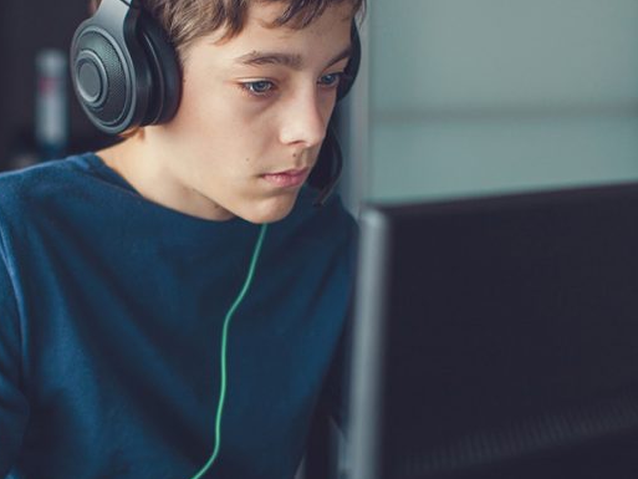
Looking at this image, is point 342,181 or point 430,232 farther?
point 342,181

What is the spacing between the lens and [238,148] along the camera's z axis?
0.95 metres

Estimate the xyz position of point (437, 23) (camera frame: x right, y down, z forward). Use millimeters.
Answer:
(220, -403, 2310)

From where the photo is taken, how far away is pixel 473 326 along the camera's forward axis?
51 centimetres

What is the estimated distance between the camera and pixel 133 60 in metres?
0.94

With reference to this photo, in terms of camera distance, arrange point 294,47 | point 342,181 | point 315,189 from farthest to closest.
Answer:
point 342,181
point 315,189
point 294,47

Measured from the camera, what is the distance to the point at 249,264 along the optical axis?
43.0 inches

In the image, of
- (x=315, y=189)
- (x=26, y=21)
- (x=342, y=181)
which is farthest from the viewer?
(x=26, y=21)

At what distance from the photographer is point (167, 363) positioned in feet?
3.40

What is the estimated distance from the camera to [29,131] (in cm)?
280

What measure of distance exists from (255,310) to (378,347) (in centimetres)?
60

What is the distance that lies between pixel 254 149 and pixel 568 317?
450 millimetres

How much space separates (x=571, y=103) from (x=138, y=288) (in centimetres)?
161

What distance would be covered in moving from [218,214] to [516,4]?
144 cm

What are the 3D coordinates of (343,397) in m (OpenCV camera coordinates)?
(0.02, 0.14, 1.11)

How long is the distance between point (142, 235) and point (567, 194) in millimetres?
567

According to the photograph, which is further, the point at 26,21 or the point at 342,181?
the point at 26,21

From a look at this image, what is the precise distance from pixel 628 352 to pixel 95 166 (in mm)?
620

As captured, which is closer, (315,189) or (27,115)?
(315,189)

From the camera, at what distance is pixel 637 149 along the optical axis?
2.56m

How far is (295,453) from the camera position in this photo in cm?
112

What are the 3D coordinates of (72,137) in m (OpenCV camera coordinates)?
(-0.54, -0.23, 2.78)

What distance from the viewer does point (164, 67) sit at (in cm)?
95
